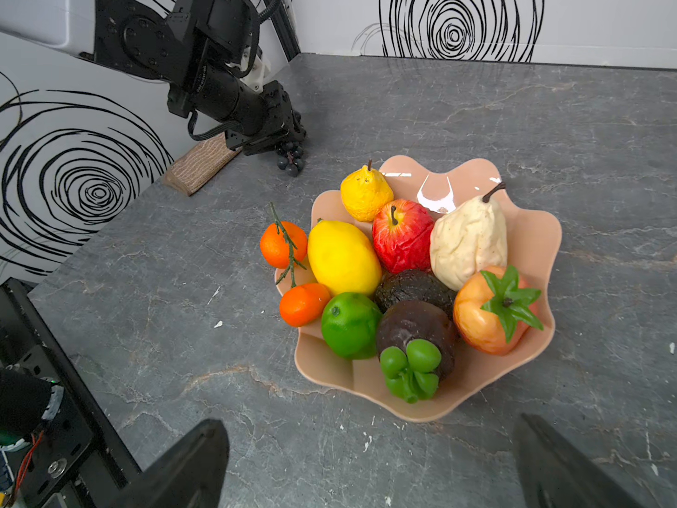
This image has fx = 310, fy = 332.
Query: Counting objects from the left edge of the photo, would the small yellow fruit at column 365, row 188 be counted before the green calyx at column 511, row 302?
Result: Yes
Query: If a flash went off at the camera, which object would its light reach last, the green calyx or the small yellow fruit at column 365, row 188?
Result: The small yellow fruit
Query: Suppose the camera faces due south. Is the green calyx on the west or east side of the small yellow fruit at column 365, row 188?
Result: West
Query: If the true camera distance of the small yellow fruit at column 365, row 188 were mistakenly recorded as the distance of the green calyx, would the recorded value for the green calyx be too low or too high?
Result: Too high
Query: In a NumPy image array indexed as img[row, col] with row 0 at the top, is the row index of the avocado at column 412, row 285 larger than that of the small yellow fruit at column 365, row 188?
Result: Yes
